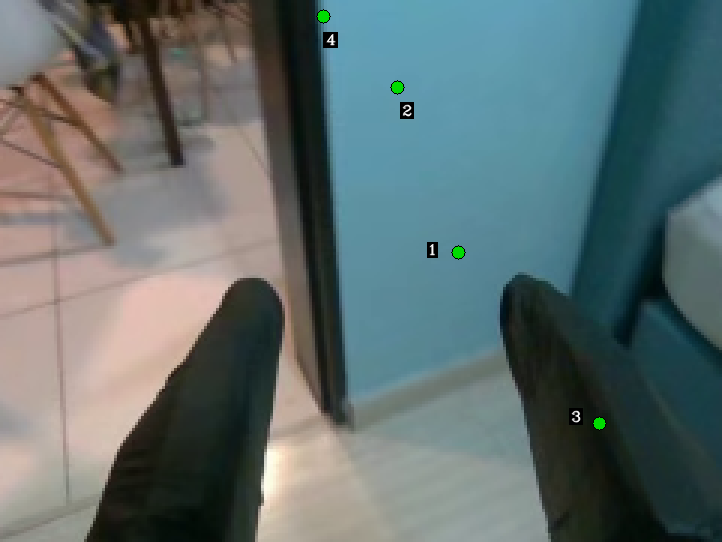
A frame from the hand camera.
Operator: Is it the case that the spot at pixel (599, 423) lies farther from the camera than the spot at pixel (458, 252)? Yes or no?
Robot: No.
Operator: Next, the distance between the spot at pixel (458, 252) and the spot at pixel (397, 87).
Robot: The direct distance between the spot at pixel (458, 252) and the spot at pixel (397, 87) works out to 27.8 centimeters.
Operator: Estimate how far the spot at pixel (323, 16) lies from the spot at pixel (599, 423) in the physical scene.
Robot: The spot at pixel (599, 423) and the spot at pixel (323, 16) are 56.3 centimeters apart.
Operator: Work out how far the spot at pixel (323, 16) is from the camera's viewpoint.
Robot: In camera coordinates, the spot at pixel (323, 16) has a depth of 57.4 centimeters.
